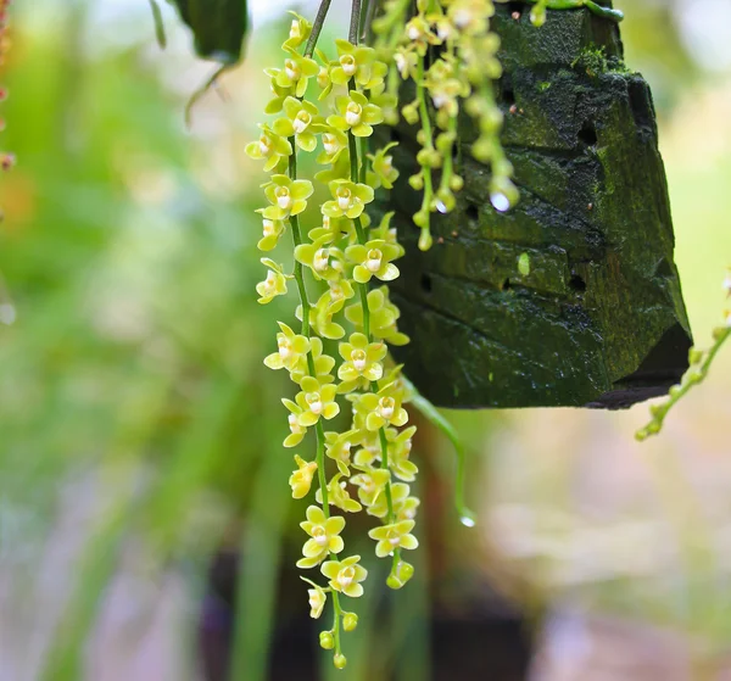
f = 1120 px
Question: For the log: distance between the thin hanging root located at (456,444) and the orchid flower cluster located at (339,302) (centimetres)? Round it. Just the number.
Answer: 7

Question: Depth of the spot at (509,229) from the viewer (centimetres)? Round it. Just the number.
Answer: 31

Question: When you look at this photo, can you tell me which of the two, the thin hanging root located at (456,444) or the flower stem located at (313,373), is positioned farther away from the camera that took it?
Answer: thin hanging root

